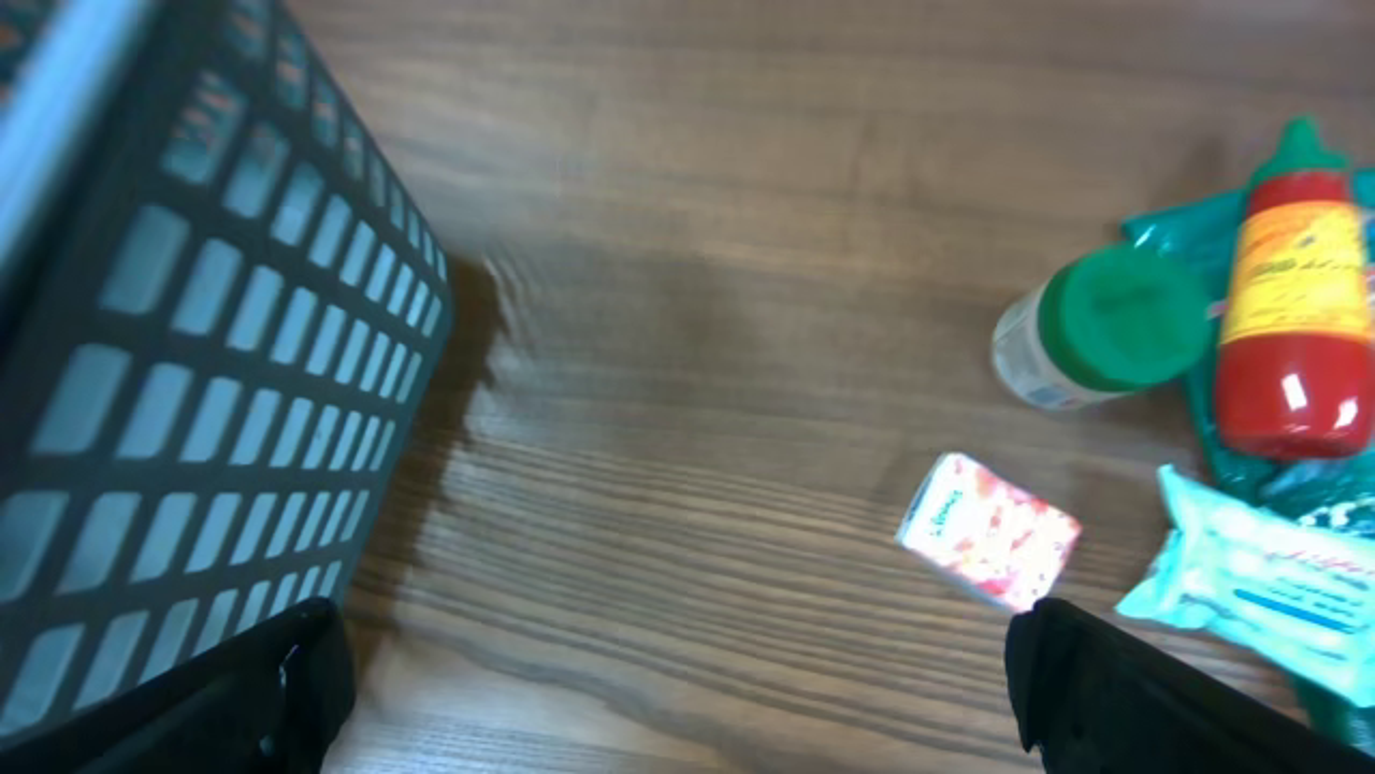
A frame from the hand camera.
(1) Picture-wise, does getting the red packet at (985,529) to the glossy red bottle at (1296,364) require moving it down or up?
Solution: up
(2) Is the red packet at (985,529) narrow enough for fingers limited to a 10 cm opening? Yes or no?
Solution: yes
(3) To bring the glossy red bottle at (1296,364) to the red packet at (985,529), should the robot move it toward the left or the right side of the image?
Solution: left
